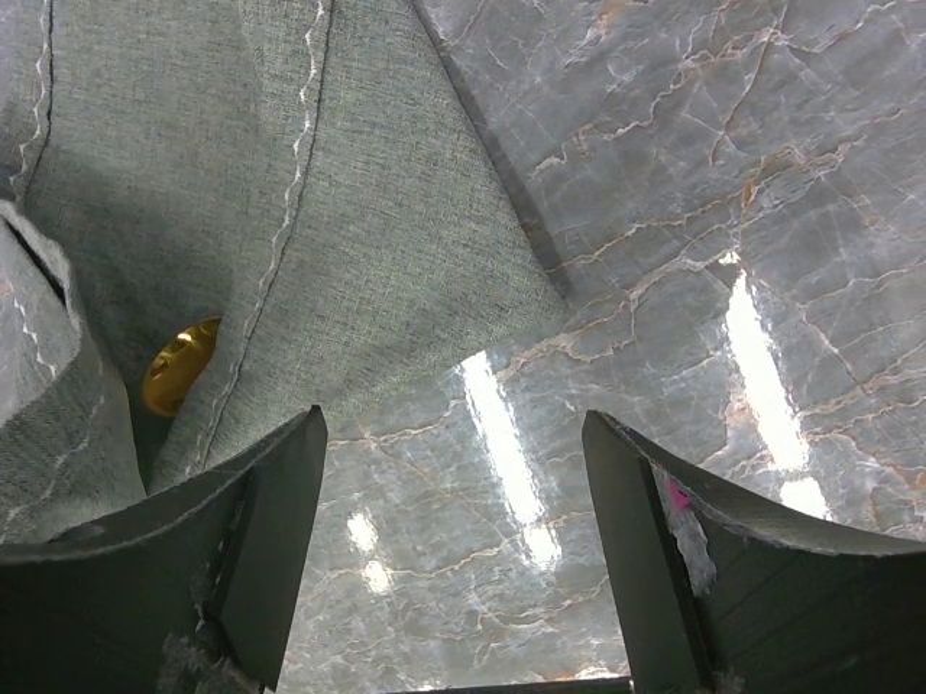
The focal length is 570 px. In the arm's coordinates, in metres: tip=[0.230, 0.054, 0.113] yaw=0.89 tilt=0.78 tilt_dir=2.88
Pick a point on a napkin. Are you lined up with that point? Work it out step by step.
Napkin: at (304, 188)
Where the gripper would land if lowered vertically: (542, 359)
Gap right in the picture ≈ -0.115 m
Gap up in the picture ≈ 0.075 m
Picture right, in the arm's axes = (cos(yaw), sin(yaw)) = (cos(0.89), sin(0.89)) = (0.629, 0.777)
Picture up, in the arm's axes = (-sin(yaw), cos(yaw)) = (-0.777, 0.629)
Move = gap right × picture right + gap up × picture up = -0.115 × (0.629, 0.777) + 0.075 × (-0.777, 0.629) = (-0.131, -0.042) m
Target = tip + move = (0.230, 0.054) + (-0.131, -0.042) = (0.099, 0.012) m
Length of the move = √((-0.131)² + (-0.042)²) = 0.138 m
Lined up (within 0.02 m)? 0.138 ≥ 0.02, so no
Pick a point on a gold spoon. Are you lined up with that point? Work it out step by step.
Gold spoon: at (181, 365)
Where the gripper would land if lowered vertically: (542, 359)
Gap right in the picture ≈ -0.182 m
Gap up in the picture ≈ -0.011 m
Picture right, in the arm's axes = (cos(yaw), sin(yaw)) = (cos(0.89), sin(0.89)) = (0.629, 0.777)
Picture up, in the arm's axes = (-sin(yaw), cos(yaw)) = (-0.777, 0.629)
Move = gap right × picture right + gap up × picture up = -0.182 × (0.629, 0.777) + (-0.011) × (-0.777, 0.629) = (-0.106, -0.148) m
Target = tip + move = (0.230, 0.054) + (-0.106, -0.148) = (0.124, -0.094) m
Length of the move = √((-0.106)² + (-0.148)²) = 0.182 m
Lined up (within 0.02 m)? 0.182 ≥ 0.02, so no
